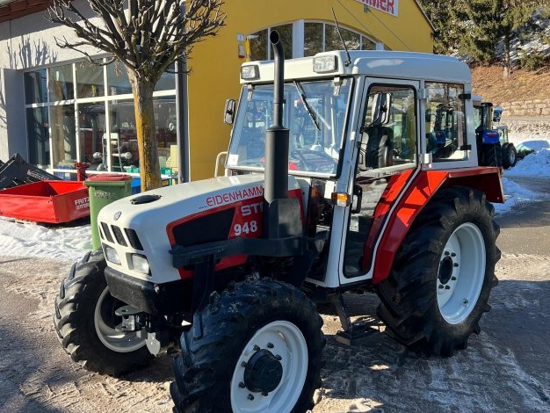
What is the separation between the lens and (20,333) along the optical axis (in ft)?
14.5

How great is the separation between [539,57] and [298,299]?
36093mm

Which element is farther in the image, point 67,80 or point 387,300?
point 67,80

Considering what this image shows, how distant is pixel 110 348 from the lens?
3.53 m

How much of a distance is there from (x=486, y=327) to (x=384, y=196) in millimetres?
1779

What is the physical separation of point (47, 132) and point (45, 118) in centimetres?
35

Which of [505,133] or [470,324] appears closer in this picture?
[470,324]

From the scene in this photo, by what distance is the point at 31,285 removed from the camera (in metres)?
5.72

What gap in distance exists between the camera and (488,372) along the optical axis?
3.79m

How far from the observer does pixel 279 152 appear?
294cm

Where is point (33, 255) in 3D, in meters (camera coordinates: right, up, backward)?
(-3.35, -0.68, -6.98)

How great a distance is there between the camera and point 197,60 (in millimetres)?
8537

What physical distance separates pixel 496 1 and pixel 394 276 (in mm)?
33199

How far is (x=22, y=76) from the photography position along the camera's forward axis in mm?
12772

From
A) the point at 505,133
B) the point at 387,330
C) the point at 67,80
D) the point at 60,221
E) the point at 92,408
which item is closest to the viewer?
the point at 92,408

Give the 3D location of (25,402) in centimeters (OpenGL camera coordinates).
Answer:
(-164, -129, -332)

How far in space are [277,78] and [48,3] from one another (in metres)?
9.78

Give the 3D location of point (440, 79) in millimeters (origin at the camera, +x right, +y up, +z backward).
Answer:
(1299, 998, -4088)

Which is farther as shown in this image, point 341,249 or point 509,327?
point 509,327

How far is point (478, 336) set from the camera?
14.6 feet

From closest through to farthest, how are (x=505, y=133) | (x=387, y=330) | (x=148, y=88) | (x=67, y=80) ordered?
(x=387, y=330) → (x=148, y=88) → (x=67, y=80) → (x=505, y=133)

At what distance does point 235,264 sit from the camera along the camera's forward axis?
10.4ft

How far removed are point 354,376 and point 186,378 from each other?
1.56 metres
